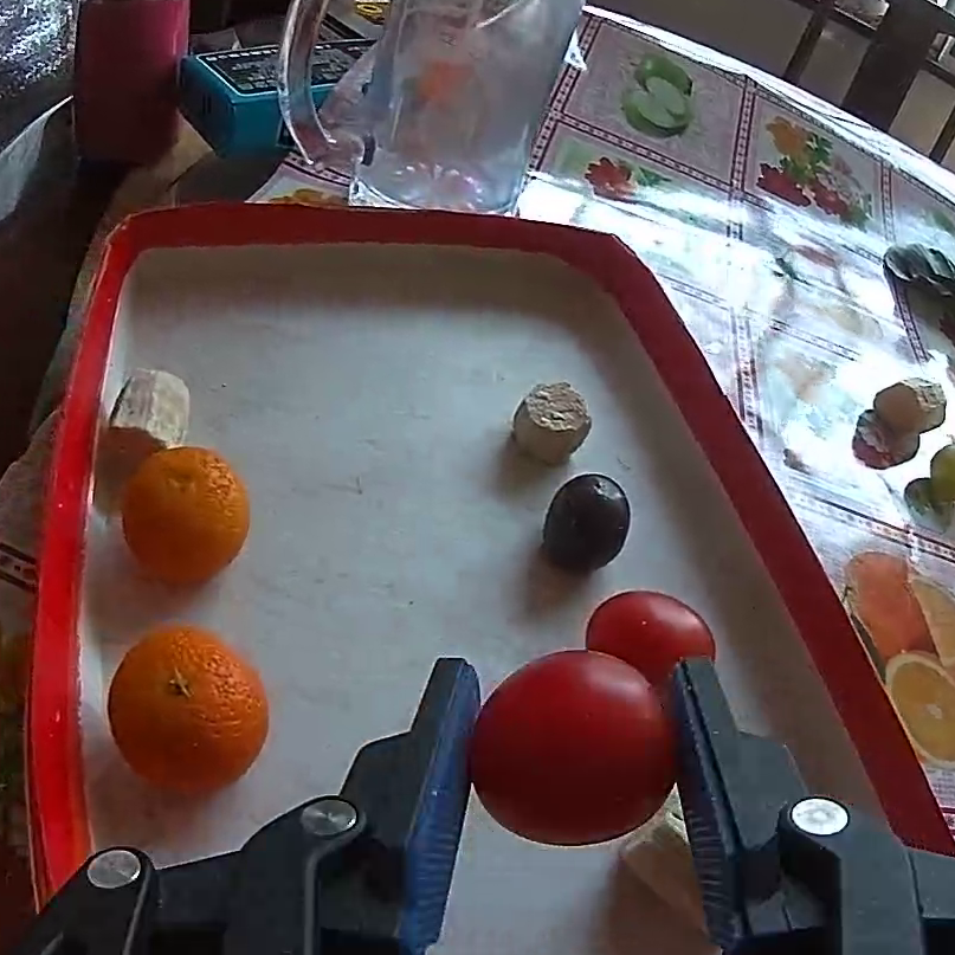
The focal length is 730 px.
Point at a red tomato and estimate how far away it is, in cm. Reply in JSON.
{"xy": [570, 748], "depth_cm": 10.1}
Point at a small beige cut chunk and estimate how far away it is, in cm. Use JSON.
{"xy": [550, 427], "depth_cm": 22.6}
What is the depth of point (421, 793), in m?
0.084
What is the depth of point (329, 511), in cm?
20.1
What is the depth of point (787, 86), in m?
0.491
